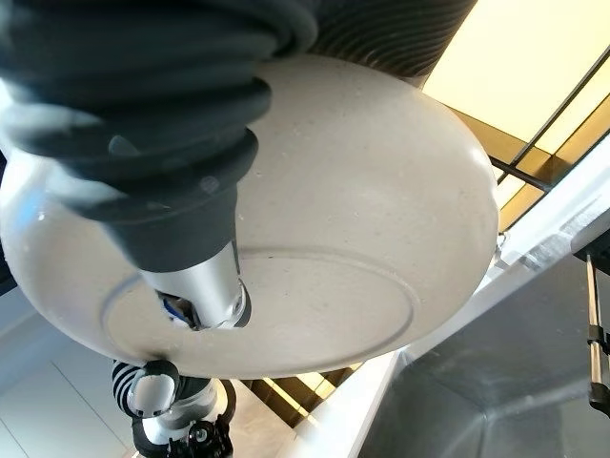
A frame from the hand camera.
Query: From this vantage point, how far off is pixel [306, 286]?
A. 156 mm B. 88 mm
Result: A
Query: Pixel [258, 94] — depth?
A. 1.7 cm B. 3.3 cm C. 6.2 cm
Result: C
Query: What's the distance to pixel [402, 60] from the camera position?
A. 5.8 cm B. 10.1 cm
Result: B
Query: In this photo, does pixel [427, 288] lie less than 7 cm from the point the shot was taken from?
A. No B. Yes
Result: A
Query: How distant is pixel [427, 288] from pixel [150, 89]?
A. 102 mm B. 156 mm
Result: B
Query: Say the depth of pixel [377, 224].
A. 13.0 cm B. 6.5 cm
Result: A
